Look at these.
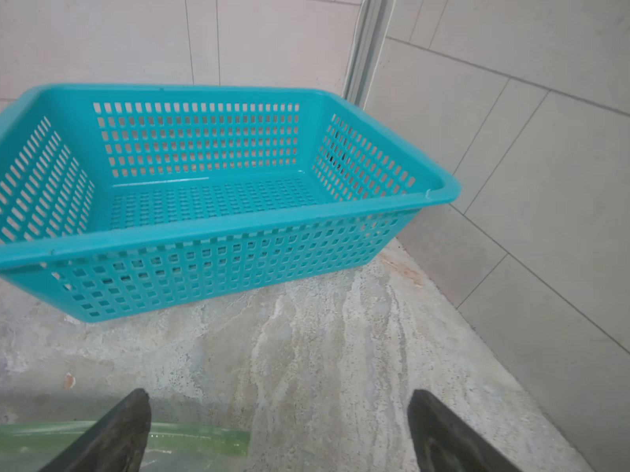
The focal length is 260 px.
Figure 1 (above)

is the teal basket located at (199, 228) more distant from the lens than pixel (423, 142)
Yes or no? no
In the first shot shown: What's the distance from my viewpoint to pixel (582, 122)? around 234 mm
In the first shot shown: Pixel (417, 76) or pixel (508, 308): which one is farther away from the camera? pixel (417, 76)
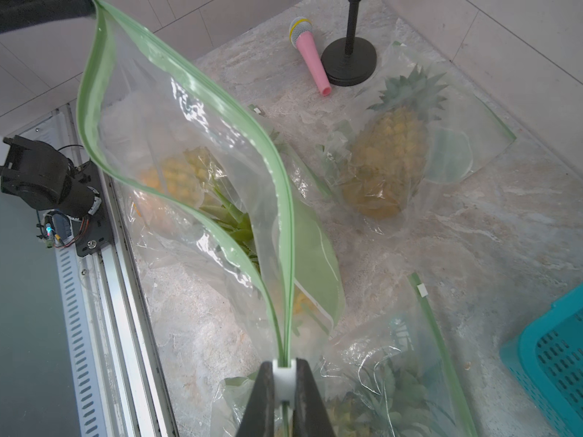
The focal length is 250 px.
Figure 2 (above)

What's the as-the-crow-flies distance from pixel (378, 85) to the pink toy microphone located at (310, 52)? around 154 mm
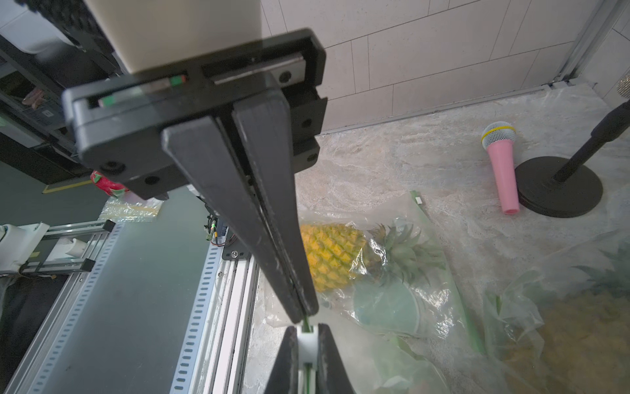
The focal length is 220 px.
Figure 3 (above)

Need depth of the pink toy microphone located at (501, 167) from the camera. around 409 mm
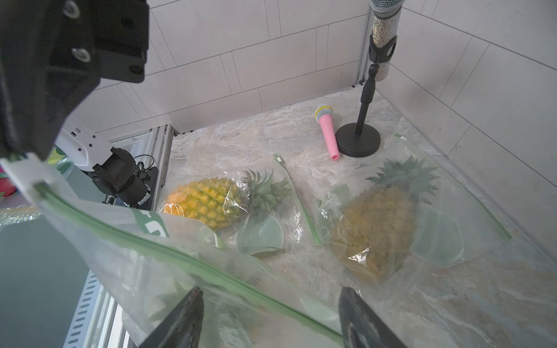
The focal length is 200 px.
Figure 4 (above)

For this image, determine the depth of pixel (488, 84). around 353 mm
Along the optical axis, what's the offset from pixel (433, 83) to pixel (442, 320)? around -155 mm
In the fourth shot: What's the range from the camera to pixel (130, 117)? around 705 mm
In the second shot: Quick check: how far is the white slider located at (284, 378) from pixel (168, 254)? around 417 mm
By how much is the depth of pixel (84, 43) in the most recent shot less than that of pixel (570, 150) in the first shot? 141 mm
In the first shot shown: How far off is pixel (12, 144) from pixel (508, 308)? around 460 mm
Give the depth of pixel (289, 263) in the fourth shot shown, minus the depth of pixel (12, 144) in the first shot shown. 208 mm
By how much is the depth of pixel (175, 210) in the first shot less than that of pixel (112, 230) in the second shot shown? 157 mm
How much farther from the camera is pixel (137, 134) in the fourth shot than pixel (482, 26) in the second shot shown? 301 mm
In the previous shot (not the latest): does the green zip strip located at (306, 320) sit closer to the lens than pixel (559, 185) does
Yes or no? yes
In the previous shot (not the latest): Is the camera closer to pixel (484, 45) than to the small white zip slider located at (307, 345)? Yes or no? no
